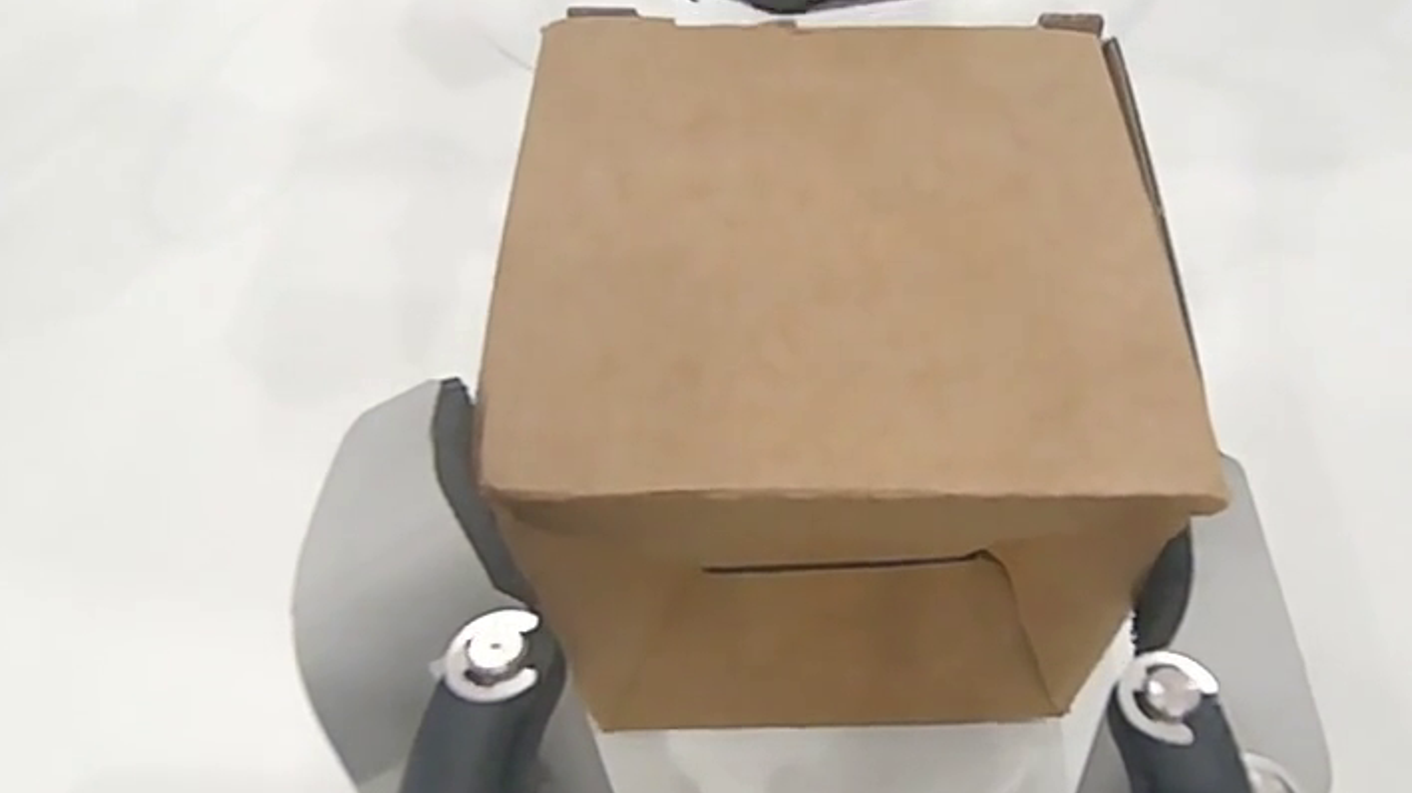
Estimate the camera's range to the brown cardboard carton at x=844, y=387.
Approx. 4.0 inches
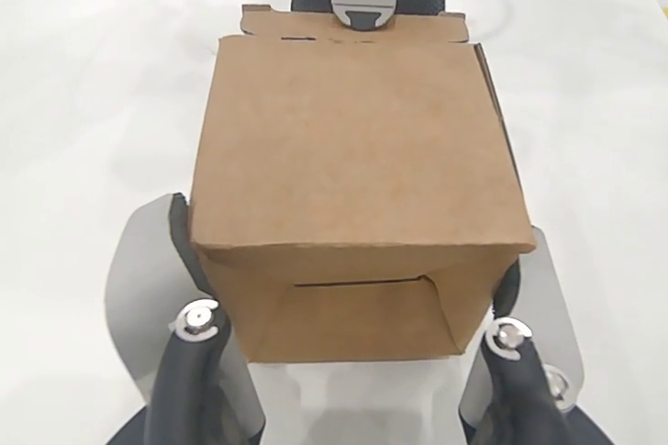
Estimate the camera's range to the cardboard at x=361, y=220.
Approx. 3.9 inches
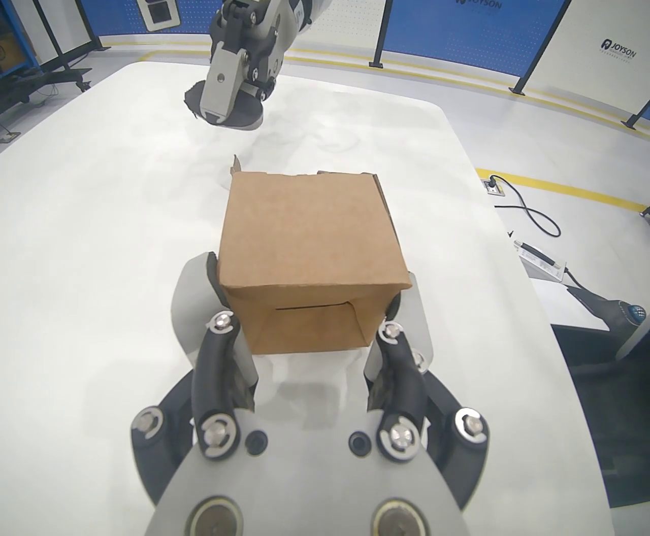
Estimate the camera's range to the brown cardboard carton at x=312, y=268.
Approx. 3.9 inches
